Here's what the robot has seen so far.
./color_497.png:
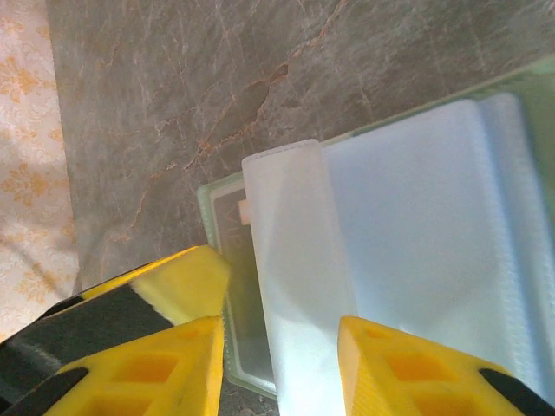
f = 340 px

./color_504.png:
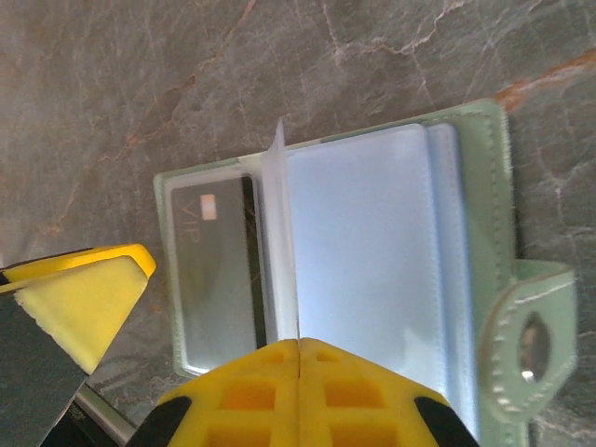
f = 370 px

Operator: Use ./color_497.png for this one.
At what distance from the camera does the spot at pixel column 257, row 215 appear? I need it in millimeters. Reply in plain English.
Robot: That's 110 millimeters.
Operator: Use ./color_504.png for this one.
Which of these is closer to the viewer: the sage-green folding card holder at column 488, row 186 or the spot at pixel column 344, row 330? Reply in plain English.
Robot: The sage-green folding card holder at column 488, row 186 is closer to the camera.
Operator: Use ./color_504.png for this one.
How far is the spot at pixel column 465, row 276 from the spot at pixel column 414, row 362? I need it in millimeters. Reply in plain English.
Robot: I get 29 millimeters.
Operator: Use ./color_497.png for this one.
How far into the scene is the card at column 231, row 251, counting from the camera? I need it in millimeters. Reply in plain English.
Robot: It's 173 millimeters away.
